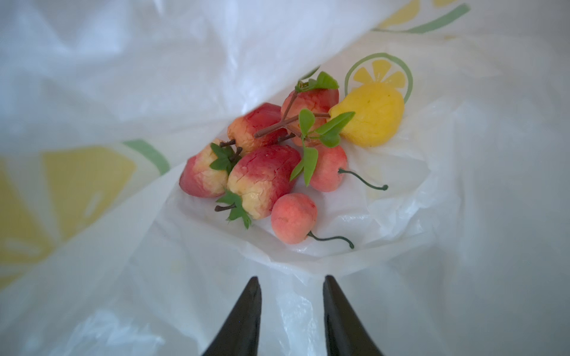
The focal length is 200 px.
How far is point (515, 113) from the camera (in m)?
0.184
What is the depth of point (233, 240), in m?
0.189
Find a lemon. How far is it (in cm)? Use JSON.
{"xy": [374, 116], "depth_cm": 17.1}
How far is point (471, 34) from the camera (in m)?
0.237
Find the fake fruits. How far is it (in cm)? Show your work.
Location: (264, 172)
Opposite edges: (242, 201), (291, 147)
Size in the image = sqrt((291 - 242)**2 + (201 - 147)**2) = 73 px
True size ~ 6.8 cm
Distance from the camera = focal length * true size / size in the image = 200 * 6.8 / 73 = 18.6 cm
